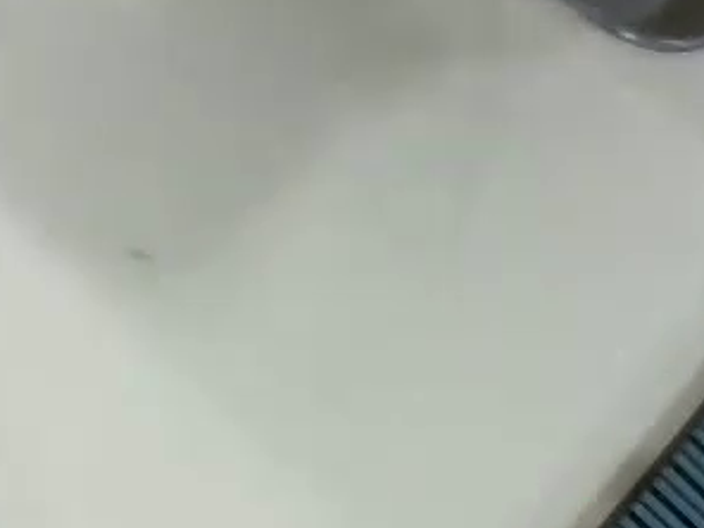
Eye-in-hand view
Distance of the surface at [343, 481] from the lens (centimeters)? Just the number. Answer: 41.0
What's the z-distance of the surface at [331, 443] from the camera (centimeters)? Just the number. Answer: 41.3
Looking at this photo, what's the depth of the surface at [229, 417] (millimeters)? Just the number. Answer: 417
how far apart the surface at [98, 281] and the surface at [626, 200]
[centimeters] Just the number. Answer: 27.7
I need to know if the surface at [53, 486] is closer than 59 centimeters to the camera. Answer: yes
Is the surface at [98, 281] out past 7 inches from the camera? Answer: yes
